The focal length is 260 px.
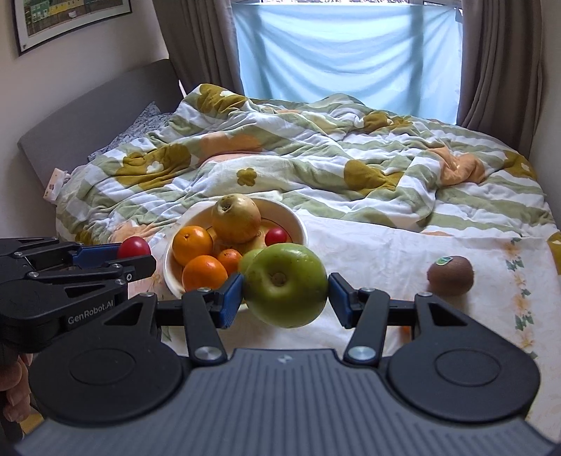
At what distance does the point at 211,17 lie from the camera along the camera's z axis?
1.094 m

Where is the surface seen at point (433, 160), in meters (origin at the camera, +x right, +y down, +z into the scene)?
(0.470, -0.172, 0.710)

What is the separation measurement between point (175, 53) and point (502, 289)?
1.831 metres

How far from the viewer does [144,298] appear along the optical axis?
0.084 meters

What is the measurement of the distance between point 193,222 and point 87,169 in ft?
2.615

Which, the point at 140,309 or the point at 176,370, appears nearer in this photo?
the point at 176,370

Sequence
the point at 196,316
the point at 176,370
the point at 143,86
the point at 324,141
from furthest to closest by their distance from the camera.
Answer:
the point at 143,86 → the point at 324,141 → the point at 196,316 → the point at 176,370

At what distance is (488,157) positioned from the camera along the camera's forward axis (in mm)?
740

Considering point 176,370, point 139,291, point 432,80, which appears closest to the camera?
point 176,370

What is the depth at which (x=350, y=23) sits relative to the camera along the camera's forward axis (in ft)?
3.552

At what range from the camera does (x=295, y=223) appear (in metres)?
0.357

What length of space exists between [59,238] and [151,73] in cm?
105.7

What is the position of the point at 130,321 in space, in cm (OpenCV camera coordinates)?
(-5.5, 3.8, 7.6)

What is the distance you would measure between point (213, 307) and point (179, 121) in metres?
1.145

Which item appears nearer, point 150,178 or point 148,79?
point 150,178

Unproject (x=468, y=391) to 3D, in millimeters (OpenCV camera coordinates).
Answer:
(39, 37, 35)

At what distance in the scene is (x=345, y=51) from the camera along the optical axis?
3.950 ft

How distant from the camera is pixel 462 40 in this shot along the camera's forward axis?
822 millimetres

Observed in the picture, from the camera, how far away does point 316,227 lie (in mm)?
390

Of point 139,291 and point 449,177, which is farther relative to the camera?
point 449,177

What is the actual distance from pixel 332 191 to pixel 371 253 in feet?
1.410

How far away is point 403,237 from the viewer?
0.358 meters

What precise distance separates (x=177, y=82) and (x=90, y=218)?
110.6 centimetres
